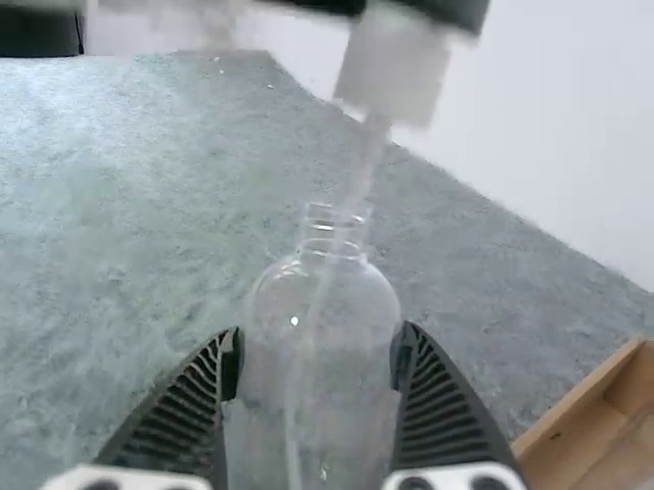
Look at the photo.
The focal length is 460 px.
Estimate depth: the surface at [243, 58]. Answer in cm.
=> 66.4 centimetres
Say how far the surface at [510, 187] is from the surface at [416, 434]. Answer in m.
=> 0.416 metres
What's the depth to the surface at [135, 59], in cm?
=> 58.8 centimetres
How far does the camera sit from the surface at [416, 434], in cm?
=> 8.9 centimetres
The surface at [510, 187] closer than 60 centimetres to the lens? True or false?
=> true
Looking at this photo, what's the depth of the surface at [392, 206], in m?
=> 0.422 metres
